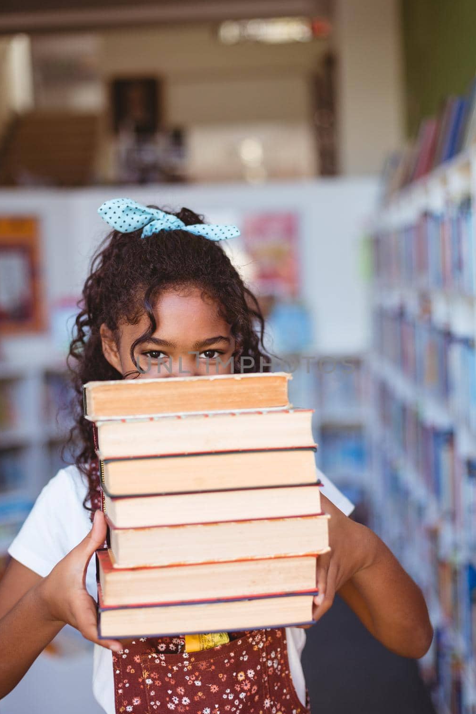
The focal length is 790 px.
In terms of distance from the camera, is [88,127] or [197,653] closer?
[197,653]

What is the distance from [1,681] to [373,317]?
406cm

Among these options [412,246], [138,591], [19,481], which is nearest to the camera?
[138,591]

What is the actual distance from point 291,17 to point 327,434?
3222 millimetres

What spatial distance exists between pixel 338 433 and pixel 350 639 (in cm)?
182

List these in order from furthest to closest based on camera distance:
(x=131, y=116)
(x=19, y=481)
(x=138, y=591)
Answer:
(x=131, y=116) → (x=19, y=481) → (x=138, y=591)

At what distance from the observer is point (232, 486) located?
0.82 meters

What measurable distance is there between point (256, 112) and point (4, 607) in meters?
9.77

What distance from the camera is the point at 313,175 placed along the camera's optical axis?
9.04m

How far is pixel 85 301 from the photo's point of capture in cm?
140

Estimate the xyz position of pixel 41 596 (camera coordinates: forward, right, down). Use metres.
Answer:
(0.94, -0.23, 0.29)

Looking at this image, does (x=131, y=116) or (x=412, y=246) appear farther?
(x=131, y=116)

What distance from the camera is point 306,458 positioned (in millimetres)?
842

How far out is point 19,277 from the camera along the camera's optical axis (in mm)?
5268

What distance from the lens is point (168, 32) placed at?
977 cm

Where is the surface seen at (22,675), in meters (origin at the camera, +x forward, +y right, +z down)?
(1.09, -0.30, 0.44)

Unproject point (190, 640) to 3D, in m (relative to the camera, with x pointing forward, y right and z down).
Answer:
(1.09, -0.07, 0.39)

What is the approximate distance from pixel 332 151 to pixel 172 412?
270 inches

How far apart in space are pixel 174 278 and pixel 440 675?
2.33m

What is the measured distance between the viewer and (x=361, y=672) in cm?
332

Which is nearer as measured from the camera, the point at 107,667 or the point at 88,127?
the point at 107,667

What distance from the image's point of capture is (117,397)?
2.76 feet

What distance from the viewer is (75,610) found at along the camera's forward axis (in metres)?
0.88
